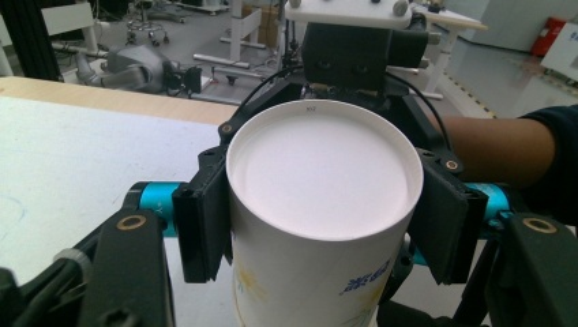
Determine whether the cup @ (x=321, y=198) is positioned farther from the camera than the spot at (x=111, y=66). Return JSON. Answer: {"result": false}
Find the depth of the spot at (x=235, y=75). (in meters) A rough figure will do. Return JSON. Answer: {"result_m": 2.28}
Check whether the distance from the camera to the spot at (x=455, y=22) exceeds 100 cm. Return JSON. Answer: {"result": true}
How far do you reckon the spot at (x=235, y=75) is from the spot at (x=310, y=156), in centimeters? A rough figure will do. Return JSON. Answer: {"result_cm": 232}
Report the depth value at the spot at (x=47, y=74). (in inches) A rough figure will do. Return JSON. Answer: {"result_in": 43}
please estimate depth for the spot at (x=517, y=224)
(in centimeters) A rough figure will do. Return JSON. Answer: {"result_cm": 6}
